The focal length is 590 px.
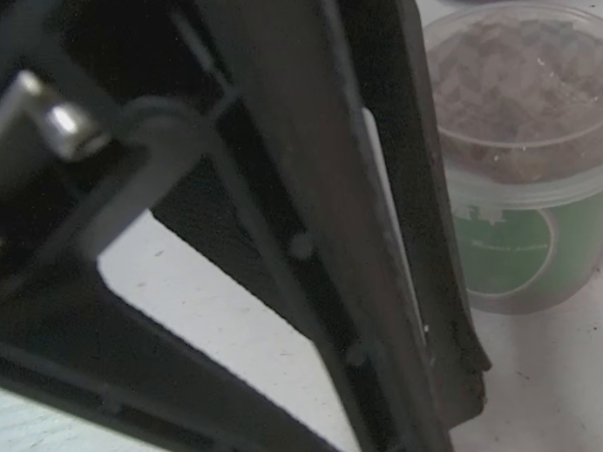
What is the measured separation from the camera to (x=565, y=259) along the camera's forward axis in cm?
16.6

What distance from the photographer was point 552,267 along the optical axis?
0.547 feet

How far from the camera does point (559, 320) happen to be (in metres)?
0.18

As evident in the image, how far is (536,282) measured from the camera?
17.2 cm

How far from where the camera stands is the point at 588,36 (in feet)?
0.55

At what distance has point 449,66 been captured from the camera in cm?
17.2

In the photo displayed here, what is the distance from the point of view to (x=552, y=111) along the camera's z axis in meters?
0.15
